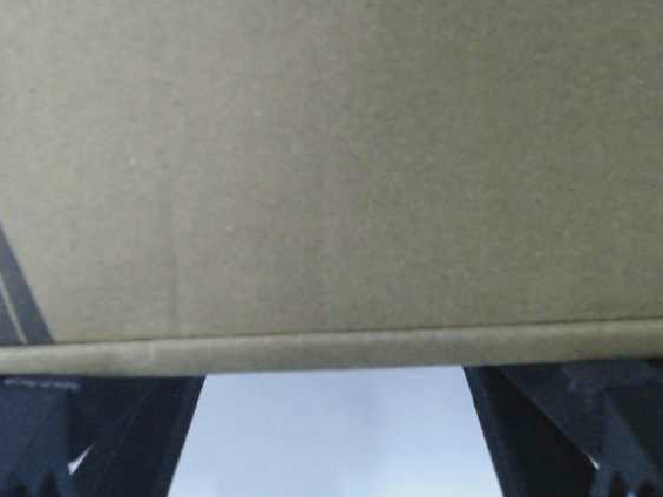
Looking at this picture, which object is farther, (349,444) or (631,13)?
(349,444)

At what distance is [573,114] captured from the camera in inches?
3.28

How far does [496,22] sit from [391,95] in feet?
0.043

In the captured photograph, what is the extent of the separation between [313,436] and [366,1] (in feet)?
0.669

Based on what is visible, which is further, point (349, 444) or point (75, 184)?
point (349, 444)

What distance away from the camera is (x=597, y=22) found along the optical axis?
79 millimetres

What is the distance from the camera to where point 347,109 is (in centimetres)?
8.3

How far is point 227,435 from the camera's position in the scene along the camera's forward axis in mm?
260

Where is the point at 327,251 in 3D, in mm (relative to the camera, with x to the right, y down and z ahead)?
(0, 0, 90)

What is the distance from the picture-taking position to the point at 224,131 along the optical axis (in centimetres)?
8.4

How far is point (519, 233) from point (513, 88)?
0.017m

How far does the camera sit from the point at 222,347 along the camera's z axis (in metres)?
0.094

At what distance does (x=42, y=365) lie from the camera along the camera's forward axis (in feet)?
0.312

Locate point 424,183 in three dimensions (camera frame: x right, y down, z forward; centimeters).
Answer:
(1.0, -0.7, 8.6)

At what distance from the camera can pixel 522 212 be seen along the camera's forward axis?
0.088 metres

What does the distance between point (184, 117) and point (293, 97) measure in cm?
1.2

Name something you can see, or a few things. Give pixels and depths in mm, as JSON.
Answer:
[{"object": "box", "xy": [330, 141], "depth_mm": 84}]
